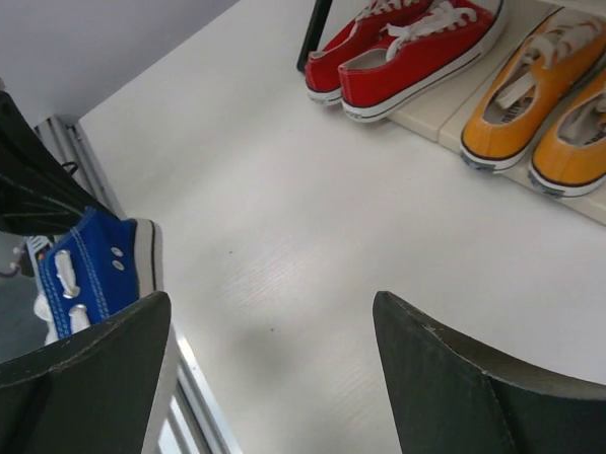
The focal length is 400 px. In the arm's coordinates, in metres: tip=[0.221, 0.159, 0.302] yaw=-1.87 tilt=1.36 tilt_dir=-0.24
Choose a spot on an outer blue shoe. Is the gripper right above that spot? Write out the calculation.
Outer blue shoe: at (104, 266)
Spot straight below the gripper: (358, 395)
Offset right in the picture ~ -0.135 m
Offset up in the picture ~ 0.058 m
Picture right, in the arm's axes = (cos(yaw), sin(yaw)) = (cos(-1.87), sin(-1.87)) = (-0.295, -0.956)
Picture up, in the arm's axes = (-sin(yaw), cos(yaw)) = (0.956, -0.295)
Move = offset right * picture right + offset up * picture up = -0.135 * (-0.295, -0.956) + 0.058 * (0.956, -0.295) = (0.095, 0.112) m
Goal = tip + move = (0.221, 0.159) + (0.095, 0.112) = (0.316, 0.271) m
Length of the move = sqrt(0.095**2 + 0.112**2) = 0.147 m
Lined up (within 0.02 m)? 0.147 >= 0.02, so no
